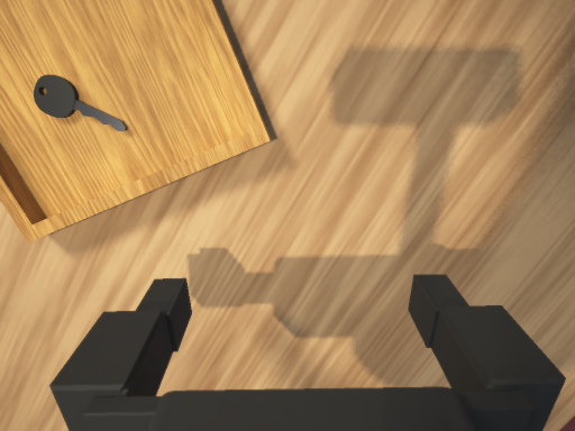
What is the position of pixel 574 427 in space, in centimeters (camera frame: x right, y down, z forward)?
(100.1, 73.8, 118.0)

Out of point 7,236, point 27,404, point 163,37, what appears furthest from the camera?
point 27,404

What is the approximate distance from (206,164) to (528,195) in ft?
0.594

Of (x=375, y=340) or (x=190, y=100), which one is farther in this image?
(x=375, y=340)

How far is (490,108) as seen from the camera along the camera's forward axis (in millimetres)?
181

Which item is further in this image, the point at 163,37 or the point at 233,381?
the point at 233,381

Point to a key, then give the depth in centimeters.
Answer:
[67,101], 17.2 centimeters

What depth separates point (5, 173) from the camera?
0.176 meters

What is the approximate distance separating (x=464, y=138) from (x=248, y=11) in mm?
131

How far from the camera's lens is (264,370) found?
223 millimetres

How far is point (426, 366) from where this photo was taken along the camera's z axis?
0.732 ft

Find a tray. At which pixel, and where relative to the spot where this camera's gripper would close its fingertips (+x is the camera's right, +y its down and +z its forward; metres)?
[124, 80], offset (-0.089, -0.106, 0.013)

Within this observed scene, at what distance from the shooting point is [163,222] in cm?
19.6

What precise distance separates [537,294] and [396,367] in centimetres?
9.8

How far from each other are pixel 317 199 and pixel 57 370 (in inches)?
7.98

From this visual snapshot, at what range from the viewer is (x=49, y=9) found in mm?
164

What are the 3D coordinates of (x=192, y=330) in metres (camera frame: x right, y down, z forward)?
(-0.060, 0.073, 0.214)

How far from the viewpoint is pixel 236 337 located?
0.216 m

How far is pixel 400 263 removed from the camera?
204 mm
